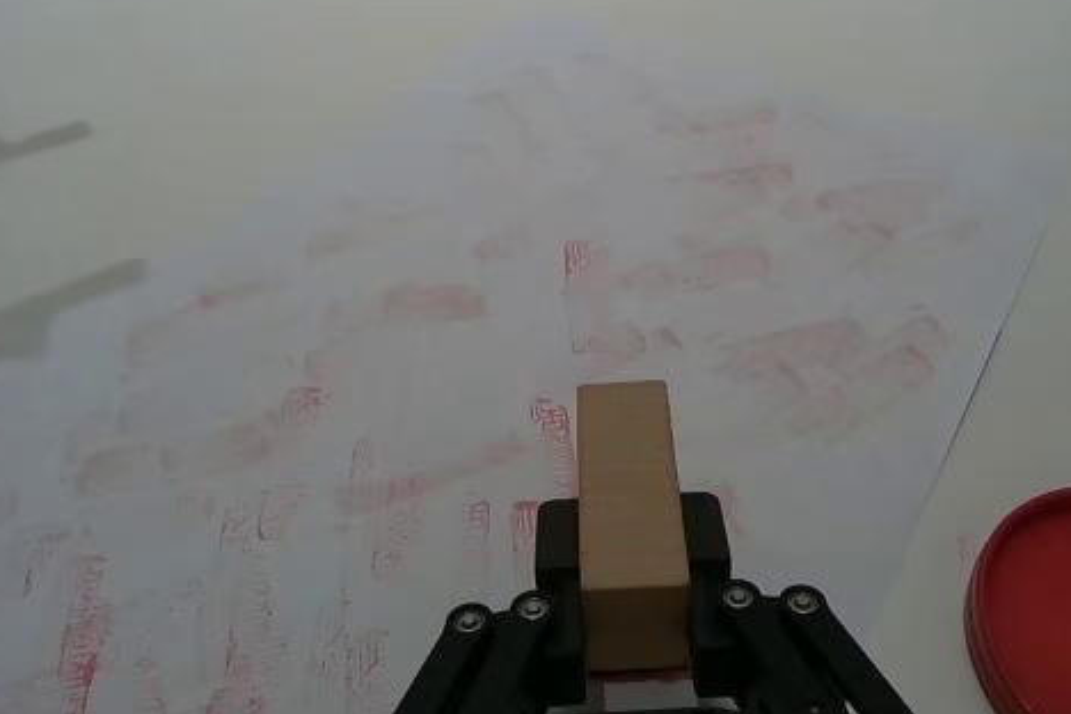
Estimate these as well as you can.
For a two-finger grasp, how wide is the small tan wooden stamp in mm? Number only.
18

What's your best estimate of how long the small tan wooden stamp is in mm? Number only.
53

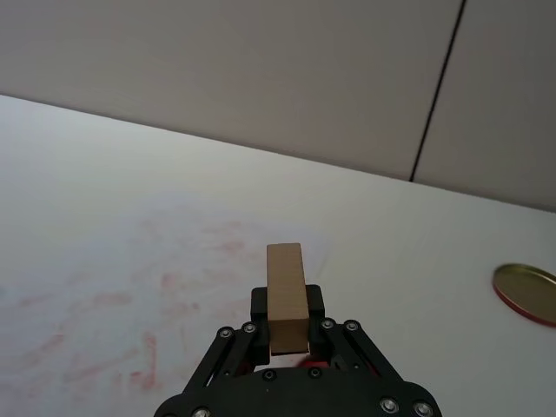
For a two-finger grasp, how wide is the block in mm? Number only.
19

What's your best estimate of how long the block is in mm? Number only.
54

